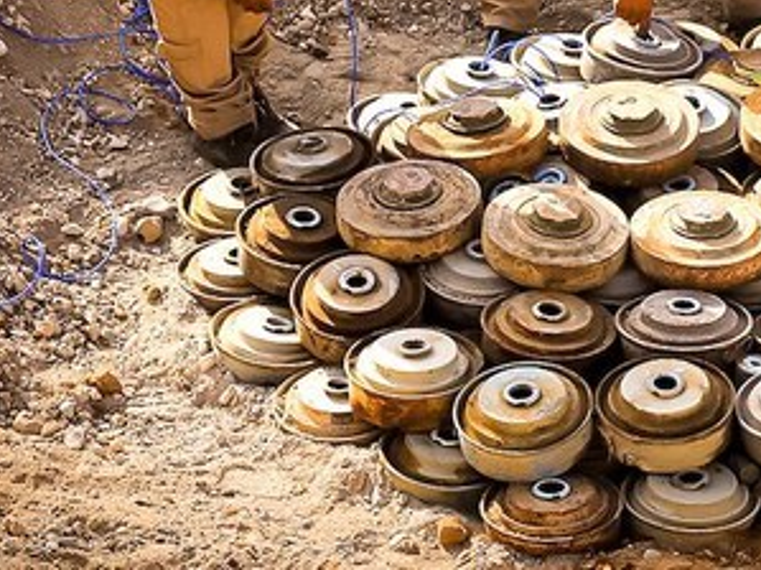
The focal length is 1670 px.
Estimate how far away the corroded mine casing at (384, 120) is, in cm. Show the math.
Opposite edges: (348, 114), (415, 114)
Physical size ~ 25.3 cm
Size in pixels = 415 - 348 = 67 px
Distance = focal length * physical size / size in pixels = 1670 * 25.3 / 67 = 630.6 cm
